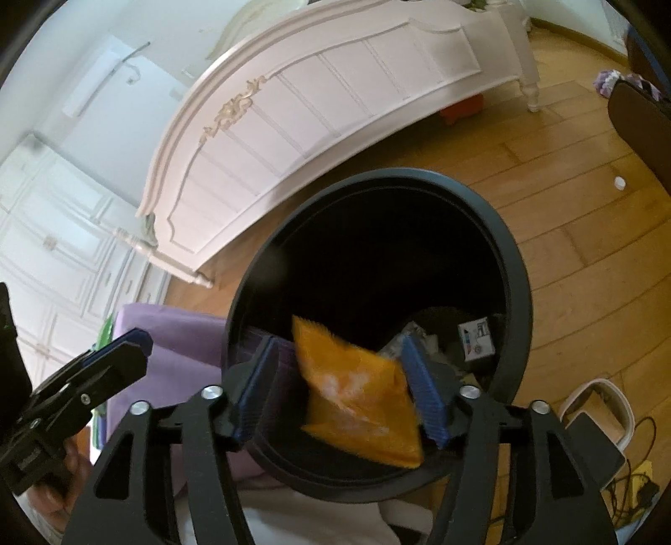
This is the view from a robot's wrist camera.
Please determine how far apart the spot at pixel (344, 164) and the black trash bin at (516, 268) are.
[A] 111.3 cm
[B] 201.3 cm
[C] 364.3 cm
[A]
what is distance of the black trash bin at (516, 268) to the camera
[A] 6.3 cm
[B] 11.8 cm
[B]
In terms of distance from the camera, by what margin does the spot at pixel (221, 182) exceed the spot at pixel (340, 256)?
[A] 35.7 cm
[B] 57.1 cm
[B]
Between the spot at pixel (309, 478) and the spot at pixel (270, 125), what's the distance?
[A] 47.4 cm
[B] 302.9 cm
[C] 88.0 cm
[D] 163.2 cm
[C]
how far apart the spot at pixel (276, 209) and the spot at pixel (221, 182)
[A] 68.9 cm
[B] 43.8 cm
[B]
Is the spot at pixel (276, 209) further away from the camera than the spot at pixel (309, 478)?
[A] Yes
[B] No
[A]
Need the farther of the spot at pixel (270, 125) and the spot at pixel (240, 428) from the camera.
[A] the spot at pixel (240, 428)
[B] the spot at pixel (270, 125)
[B]
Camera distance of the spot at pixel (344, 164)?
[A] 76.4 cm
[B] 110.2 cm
[B]
